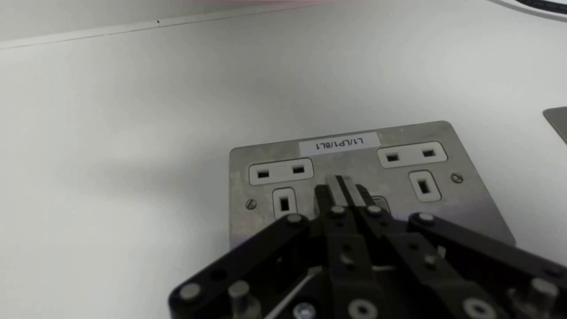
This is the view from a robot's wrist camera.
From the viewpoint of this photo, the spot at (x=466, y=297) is 7 cm away.
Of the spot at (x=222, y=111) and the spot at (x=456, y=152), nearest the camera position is the spot at (x=456, y=152).
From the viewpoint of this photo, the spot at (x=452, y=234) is 11 cm away.
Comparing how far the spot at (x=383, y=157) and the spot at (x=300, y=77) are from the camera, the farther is the spot at (x=300, y=77).
